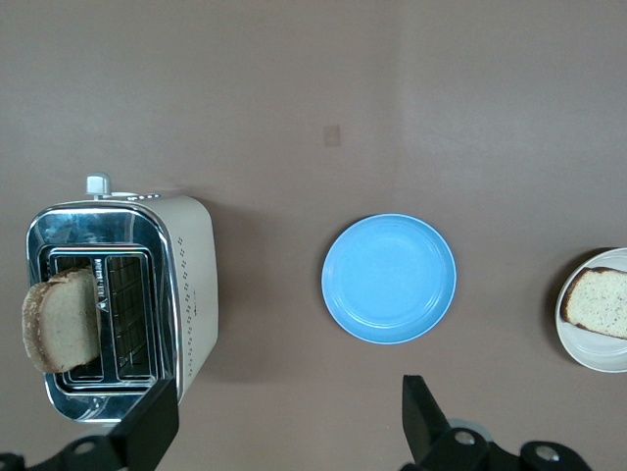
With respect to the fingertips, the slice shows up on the left side of the frame.
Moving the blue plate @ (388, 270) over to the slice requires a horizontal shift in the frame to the left.
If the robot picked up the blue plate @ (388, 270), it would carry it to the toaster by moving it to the left in the frame.
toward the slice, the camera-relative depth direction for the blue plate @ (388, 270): closer
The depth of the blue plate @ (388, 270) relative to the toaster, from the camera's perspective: farther.
